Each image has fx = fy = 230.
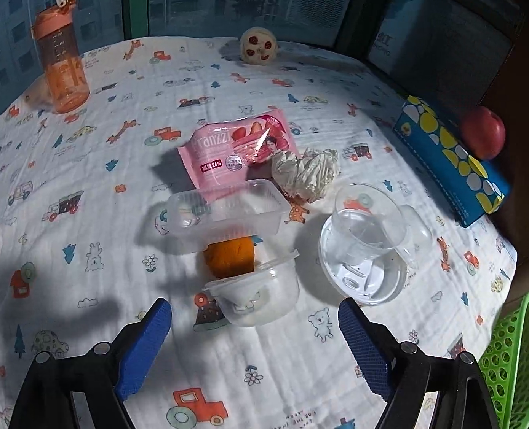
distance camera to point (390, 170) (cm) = 29.5
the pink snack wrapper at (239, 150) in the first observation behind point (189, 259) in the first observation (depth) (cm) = 4.5
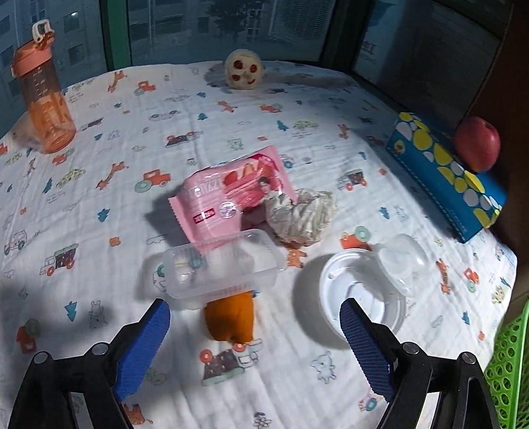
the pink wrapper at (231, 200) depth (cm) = 22.1
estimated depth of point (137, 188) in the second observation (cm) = 24.4
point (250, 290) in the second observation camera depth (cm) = 19.1
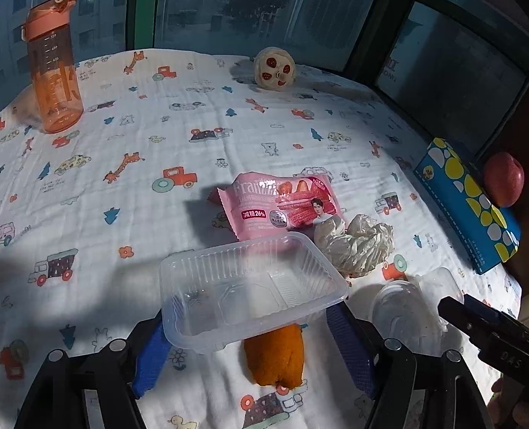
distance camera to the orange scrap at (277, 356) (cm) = 12.5
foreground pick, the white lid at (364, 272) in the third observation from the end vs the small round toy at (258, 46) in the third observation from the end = white lid
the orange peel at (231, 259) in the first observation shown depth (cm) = 16.8
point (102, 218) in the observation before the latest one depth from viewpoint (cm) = 21.3
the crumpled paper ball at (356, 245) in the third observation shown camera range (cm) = 16.2
